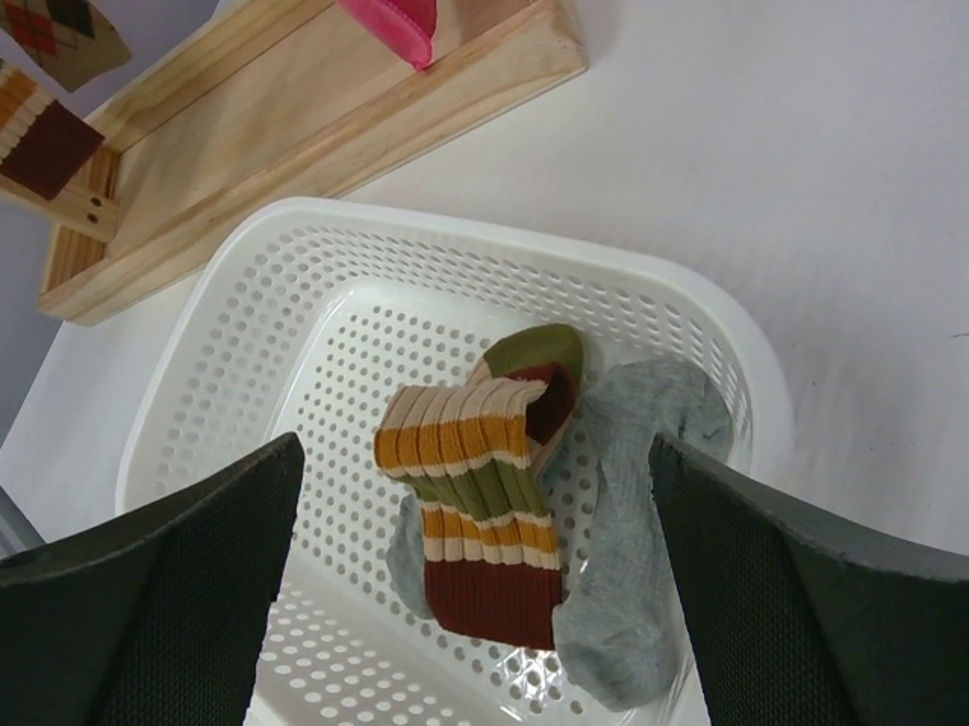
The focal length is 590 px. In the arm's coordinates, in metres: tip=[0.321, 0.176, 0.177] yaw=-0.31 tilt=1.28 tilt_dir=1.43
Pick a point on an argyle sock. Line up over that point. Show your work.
Argyle sock: pixel (542, 344)
Spot straight below the gripper: (631, 509)
Offset right in the image: about -0.039 m
Offset up in the image: about 0.087 m
Image right, in the arm's axes = (cos(yaw), sin(yaw)) = (cos(-0.31), sin(-0.31)) = (0.952, -0.305)
Image up, in the arm's axes = (-sin(yaw), cos(yaw)) = (0.305, 0.952)
Move = offset right * image right + offset up * image up = -0.039 * (0.952, -0.305) + 0.087 * (0.305, 0.952) = (-0.011, 0.095) m
New position = tip + move = (0.321, 0.176) + (-0.011, 0.095) = (0.310, 0.271) m
Distance to move = sqrt((-0.011)^2 + 0.095^2) = 0.096 m
Lined up to begin with (within 0.02 m)? 0.096 >= 0.02, so no
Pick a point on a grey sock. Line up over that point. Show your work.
Grey sock: pixel (405, 552)
Spot straight below the gripper: (631, 509)
Offset right in the image: about -0.130 m
Offset up in the image: about -0.014 m
Image right, in the arm's axes = (cos(yaw), sin(yaw)) = (cos(-0.31), sin(-0.31)) = (0.952, -0.305)
Image up, in the arm's axes = (-sin(yaw), cos(yaw)) = (0.305, 0.952)
Move = offset right * image right + offset up * image up = -0.130 * (0.952, -0.305) + (-0.014) * (0.305, 0.952) = (-0.128, 0.026) m
New position = tip + move = (0.321, 0.176) + (-0.128, 0.026) = (0.193, 0.202) m
Distance to move = sqrt((-0.128)^2 + 0.026^2) = 0.131 m
Lined up to begin with (within 0.02 m)? 0.131 >= 0.02, so no
